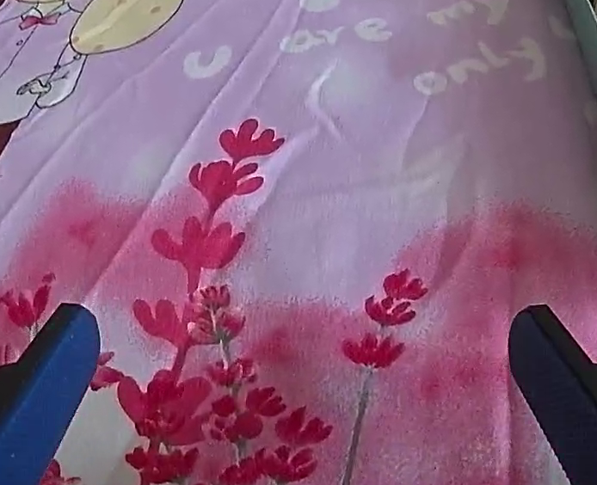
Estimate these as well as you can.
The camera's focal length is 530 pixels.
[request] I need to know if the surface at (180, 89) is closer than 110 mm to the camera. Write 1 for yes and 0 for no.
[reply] 0
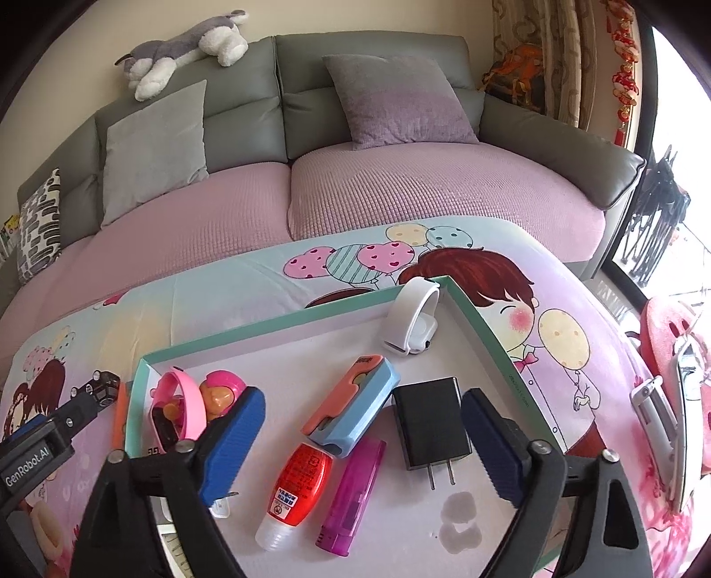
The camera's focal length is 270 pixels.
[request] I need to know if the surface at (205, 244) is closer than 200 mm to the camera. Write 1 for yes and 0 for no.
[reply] 0
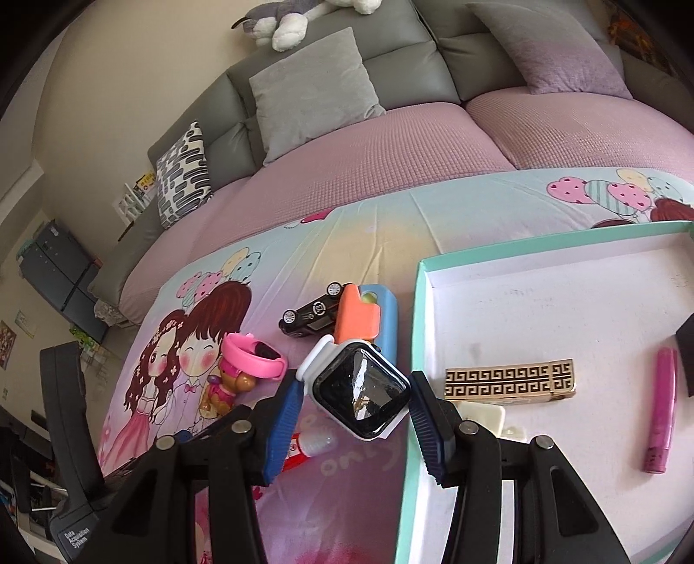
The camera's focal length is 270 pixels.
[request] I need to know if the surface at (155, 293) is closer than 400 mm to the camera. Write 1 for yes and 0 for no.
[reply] 0
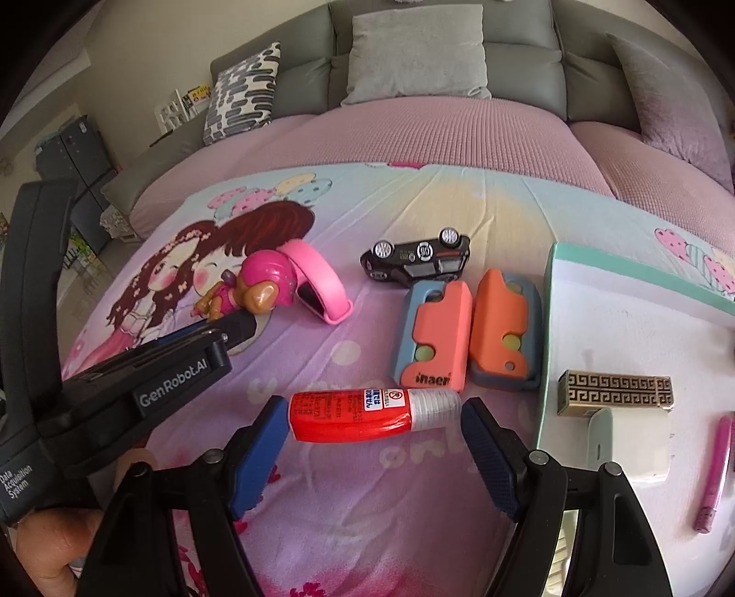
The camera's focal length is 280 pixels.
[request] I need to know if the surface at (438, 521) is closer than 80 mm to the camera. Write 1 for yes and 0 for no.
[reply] 0
